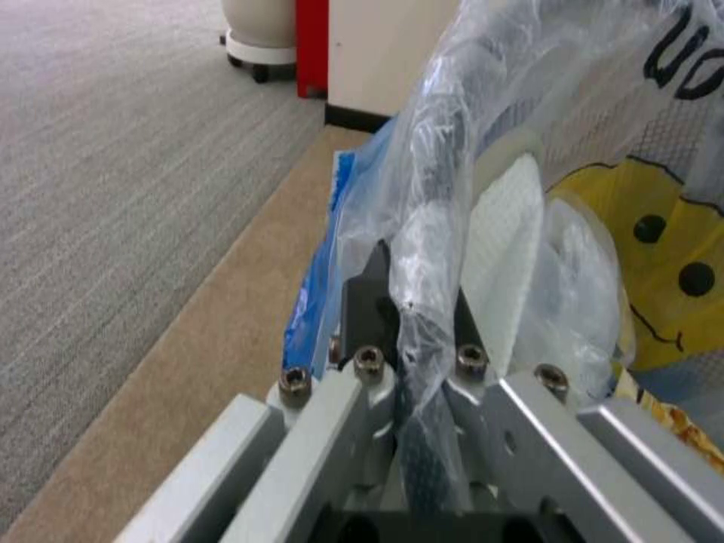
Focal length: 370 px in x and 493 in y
**how far away is the trash bin near [445, 173] from the camera in this shot
Answer in inches. Round it. Leave out the unit.**
4

**Camera-wise, the spot at [265, 360] or the spot at [648, 122], which is closer?**
spot at [648, 122]

**depth from camera for the spot at [692, 269]
Answer in inches. Round it. Leave out the unit.**
7

**What is the distance between the camera and the spot at [690, 383]? Answer in inches. Round it. Leave out the unit.**
7

**From this vantage point, how far off is the spot at [467, 149]? Answer in inches. Round it. Leave out the unit.**
4

**How far does the camera sit from the spot at [374, 454]? Answer in inches. Round it. Leave out the unit.**
4

**depth of the spot at [388, 266]
Answer in inches. Round it. Leave out the unit.**
5

